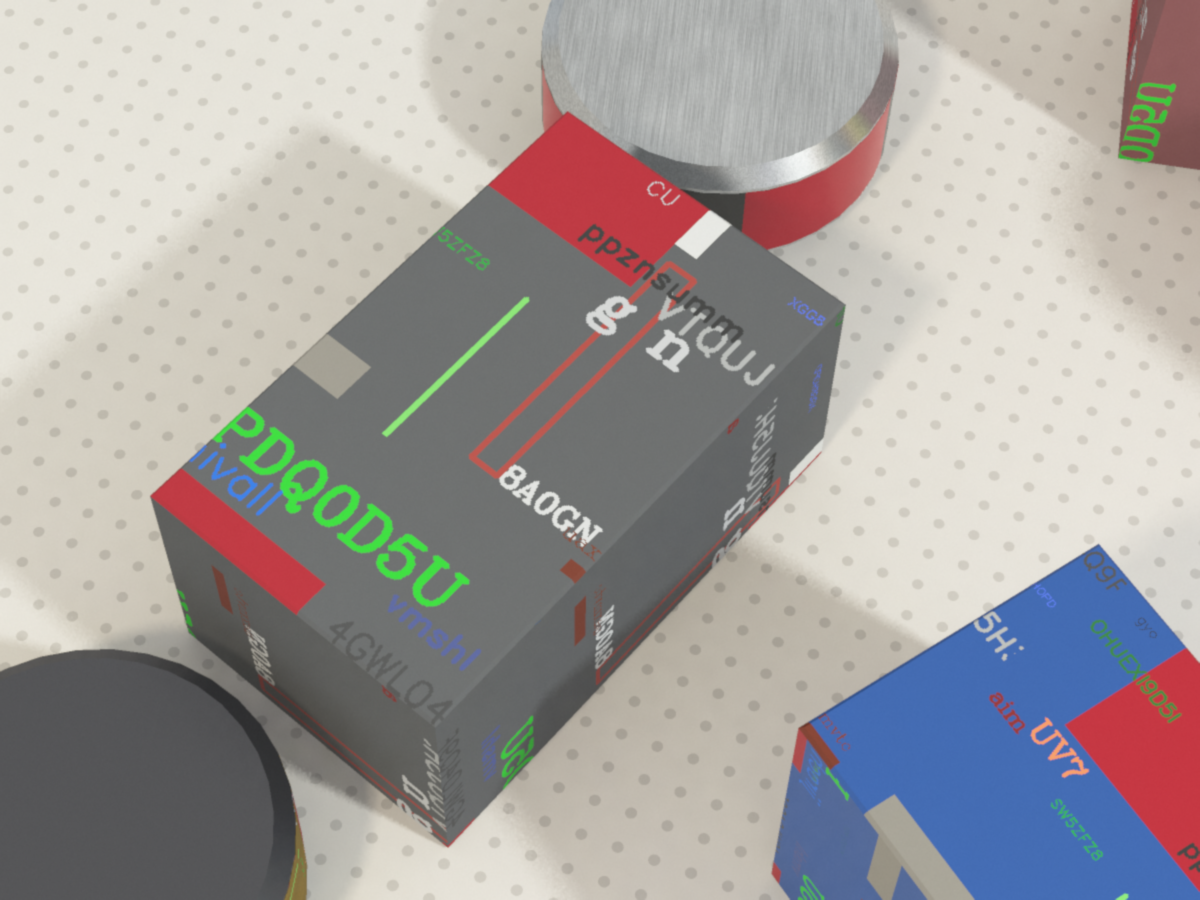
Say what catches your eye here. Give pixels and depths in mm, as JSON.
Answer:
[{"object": "can", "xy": [733, 99], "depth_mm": 611}]

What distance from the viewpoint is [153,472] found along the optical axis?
1.967 feet

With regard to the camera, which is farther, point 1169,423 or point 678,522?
point 1169,423

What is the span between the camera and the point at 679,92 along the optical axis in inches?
24.08

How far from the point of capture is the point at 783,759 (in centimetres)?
56.6

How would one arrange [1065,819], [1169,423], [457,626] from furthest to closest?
[1169,423]
[457,626]
[1065,819]

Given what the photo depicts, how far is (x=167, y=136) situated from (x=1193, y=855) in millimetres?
313

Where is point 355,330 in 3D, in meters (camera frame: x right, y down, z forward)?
(-0.051, -0.025, 0.544)

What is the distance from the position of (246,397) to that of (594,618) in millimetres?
117

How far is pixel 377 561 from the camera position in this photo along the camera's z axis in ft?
1.695

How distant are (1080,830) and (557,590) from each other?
0.111m

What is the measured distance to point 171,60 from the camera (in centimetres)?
65.9

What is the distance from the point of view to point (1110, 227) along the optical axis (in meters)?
0.636

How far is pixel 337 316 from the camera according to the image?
62.1cm

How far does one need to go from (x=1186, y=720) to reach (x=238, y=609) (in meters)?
0.190

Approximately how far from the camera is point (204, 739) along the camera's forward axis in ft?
1.734

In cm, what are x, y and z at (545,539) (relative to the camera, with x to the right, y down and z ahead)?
(-1.1, 1.8, 52.0)

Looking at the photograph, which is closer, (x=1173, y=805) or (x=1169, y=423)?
(x=1173, y=805)
